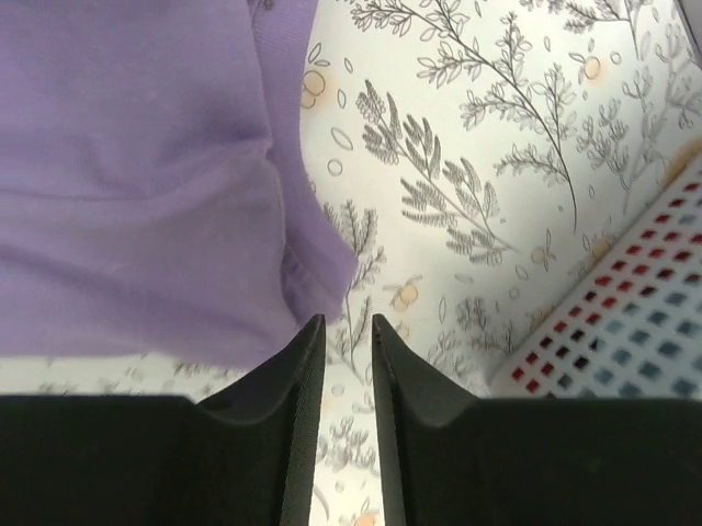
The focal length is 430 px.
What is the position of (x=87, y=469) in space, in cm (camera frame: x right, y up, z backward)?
(-1.9, -1.5, -3.1)

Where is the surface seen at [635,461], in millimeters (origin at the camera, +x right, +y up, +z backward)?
(21, -14, -31)

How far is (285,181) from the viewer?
0.538 ft

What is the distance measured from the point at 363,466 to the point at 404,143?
167mm

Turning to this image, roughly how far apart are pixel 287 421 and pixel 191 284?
0.108 m

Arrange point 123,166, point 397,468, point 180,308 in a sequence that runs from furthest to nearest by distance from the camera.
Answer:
point 180,308
point 123,166
point 397,468

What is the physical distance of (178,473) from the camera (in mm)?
38

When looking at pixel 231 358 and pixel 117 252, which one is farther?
pixel 231 358

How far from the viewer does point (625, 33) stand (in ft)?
0.636

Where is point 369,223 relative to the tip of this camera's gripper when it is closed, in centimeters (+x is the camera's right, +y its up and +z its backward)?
(0.9, 3.8, -3.6)

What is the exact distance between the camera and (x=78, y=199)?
14.6 centimetres

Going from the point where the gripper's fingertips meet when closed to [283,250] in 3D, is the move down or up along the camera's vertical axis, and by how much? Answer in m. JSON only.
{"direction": "up", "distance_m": 0.026}

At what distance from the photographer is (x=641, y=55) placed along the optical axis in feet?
0.658

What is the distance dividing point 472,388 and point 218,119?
18.4 cm

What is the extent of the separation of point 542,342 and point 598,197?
0.264 feet

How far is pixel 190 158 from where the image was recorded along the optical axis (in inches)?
5.93

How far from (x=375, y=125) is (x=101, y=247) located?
0.113 meters

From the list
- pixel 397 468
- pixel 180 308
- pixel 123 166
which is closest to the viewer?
pixel 397 468

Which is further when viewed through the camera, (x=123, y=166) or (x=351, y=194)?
(x=351, y=194)

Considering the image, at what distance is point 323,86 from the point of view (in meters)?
0.161

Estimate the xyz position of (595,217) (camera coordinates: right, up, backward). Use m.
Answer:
(0.127, 0.026, -0.224)

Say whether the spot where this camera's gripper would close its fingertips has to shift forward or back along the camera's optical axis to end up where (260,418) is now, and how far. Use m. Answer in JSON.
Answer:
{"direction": "back", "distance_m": 0.088}

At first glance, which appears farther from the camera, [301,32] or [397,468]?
[301,32]

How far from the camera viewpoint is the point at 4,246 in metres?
0.145

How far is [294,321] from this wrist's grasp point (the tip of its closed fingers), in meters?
0.042

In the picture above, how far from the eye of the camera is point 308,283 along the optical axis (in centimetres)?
17.9

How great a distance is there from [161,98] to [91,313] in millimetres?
83
